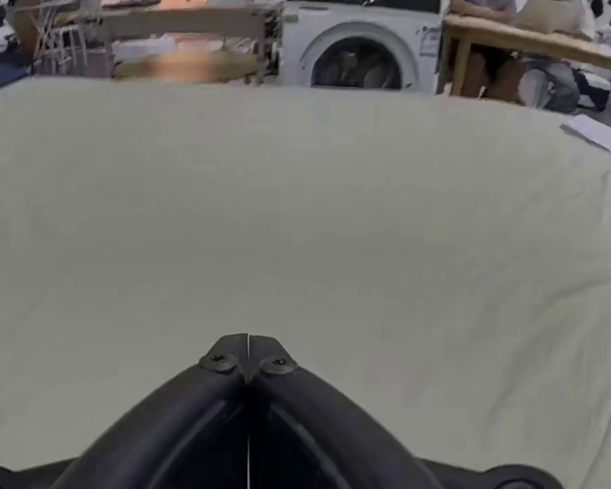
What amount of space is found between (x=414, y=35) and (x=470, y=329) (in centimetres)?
124.3

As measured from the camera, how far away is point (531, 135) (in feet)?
2.398

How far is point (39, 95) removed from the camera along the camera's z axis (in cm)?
75.6

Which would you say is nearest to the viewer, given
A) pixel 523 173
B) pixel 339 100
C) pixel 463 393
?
pixel 463 393

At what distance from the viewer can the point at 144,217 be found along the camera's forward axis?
0.408m

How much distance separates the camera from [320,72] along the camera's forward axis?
135.4cm

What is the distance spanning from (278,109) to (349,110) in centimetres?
15.2

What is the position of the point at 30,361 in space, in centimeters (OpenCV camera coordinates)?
(-20.4, 10.1, 24.2)

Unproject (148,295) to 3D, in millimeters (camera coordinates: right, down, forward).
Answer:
(-134, 48, 318)

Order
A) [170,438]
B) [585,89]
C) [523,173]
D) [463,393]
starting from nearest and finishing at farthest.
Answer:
[170,438]
[463,393]
[523,173]
[585,89]

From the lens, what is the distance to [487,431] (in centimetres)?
24.3

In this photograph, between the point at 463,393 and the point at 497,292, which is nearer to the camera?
the point at 463,393

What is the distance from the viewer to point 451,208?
47.6cm

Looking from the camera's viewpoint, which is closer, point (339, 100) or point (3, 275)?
point (3, 275)

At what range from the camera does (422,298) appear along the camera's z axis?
347 millimetres

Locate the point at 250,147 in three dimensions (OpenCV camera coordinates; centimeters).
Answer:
(-8.5, -15.0, 58.2)

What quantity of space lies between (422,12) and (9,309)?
4.692 ft

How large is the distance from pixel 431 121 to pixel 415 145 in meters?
0.158

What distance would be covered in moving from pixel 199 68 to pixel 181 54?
0.425m

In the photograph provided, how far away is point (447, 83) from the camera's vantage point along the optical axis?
1.360m

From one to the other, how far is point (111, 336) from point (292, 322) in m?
0.145

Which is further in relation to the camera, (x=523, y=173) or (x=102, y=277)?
(x=523, y=173)

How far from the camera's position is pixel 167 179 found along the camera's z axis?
0.478 meters
